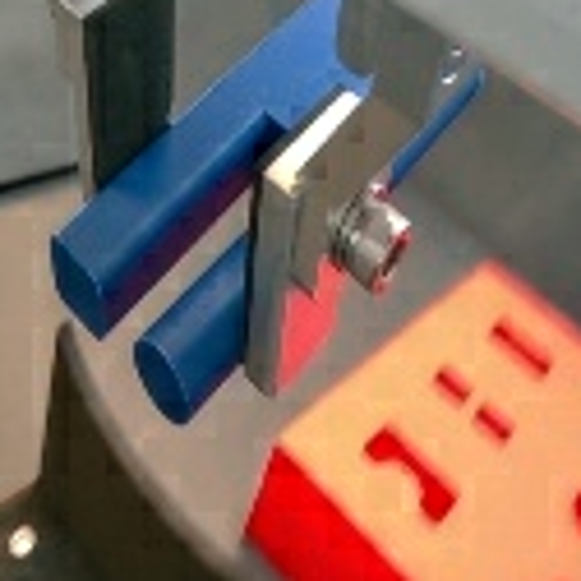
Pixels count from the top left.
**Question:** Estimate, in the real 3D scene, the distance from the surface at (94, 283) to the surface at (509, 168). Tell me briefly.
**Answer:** I'd say 0.523 m.

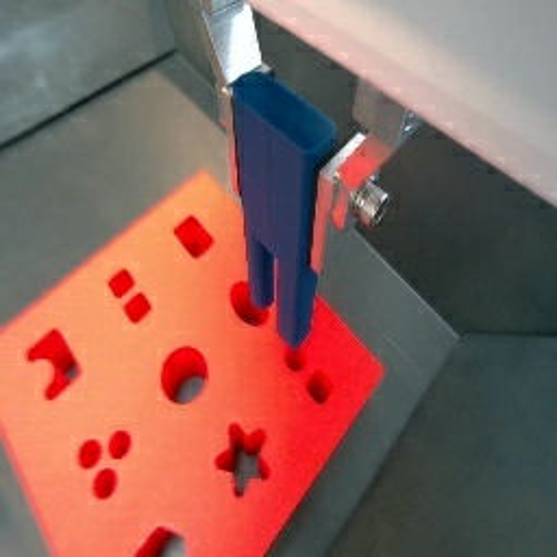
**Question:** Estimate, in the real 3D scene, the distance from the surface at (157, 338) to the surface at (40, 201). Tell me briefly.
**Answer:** I'd say 0.233 m.

